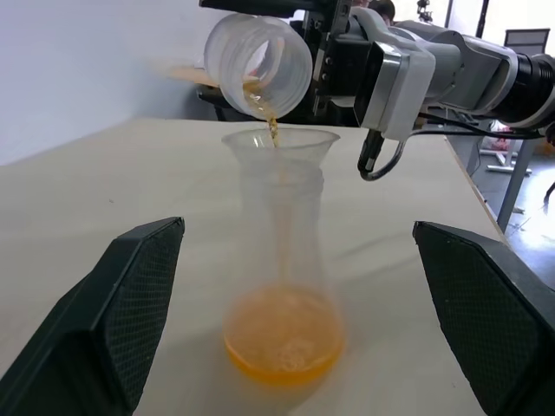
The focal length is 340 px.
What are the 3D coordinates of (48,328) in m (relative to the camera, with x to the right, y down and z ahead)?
(-0.038, 0.020, 0.057)

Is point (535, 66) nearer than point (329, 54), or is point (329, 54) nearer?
point (329, 54)

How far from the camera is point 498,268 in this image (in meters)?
0.067

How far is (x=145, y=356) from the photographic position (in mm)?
72

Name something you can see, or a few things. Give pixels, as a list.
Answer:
- bottle [284,287]
- orange liquid [284,346]
- funnel [283,146]

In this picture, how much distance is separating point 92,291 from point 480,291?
0.076 meters

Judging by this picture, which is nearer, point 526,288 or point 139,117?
point 526,288

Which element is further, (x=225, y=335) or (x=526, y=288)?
(x=225, y=335)

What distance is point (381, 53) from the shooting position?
0.557 feet

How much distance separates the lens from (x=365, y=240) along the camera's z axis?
329 mm

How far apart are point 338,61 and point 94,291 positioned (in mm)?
165

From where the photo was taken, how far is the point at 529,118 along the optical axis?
28.4cm

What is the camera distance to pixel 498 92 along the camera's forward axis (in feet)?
0.851

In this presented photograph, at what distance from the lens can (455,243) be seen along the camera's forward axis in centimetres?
8.0

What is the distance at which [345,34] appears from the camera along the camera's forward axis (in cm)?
18.3

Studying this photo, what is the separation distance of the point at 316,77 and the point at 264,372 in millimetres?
171

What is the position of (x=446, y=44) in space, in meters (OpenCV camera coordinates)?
(0.124, -0.121, 0.246)

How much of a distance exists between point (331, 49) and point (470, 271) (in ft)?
0.472
